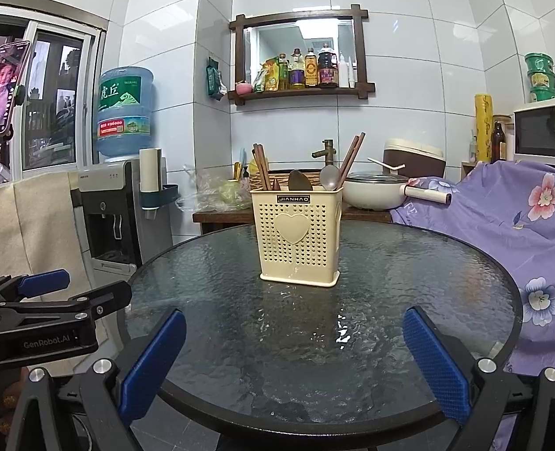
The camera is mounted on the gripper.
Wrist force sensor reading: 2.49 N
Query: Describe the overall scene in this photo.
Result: This is a kitchen or dining area with white tiled walls and a round, dark, glossy table in the foreground. Around it are a water dispenser, a shelf of bottles and a purple floral cloth, with a window on the left. Parts of black robot grippers with blue pads show along the lower edges.
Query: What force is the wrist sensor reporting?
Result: The wrist sensor is reporting a force of 2.49 N.
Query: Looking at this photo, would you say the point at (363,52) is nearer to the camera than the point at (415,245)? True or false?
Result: False
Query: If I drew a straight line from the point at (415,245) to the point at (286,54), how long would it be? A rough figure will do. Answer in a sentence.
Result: A straight line from the point at (415,245) to the point at (286,54) would be 1.23 m long.
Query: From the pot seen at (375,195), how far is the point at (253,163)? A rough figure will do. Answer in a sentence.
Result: The straight-line distance between the pot seen at (375,195) and the point at (253,163) is 0.71 m.
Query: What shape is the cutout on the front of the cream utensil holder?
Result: The cutout on the front is shaped like a heart.
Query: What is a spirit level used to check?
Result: A spirit level is used to check whether a surface is perfectly horizontal or vertical.
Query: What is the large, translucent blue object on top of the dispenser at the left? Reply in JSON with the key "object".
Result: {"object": "water jug"}
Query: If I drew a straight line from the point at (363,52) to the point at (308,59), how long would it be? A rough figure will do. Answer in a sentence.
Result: The distance separating the point at (363,52) and the point at (308,59) is roughly 0.30 m.
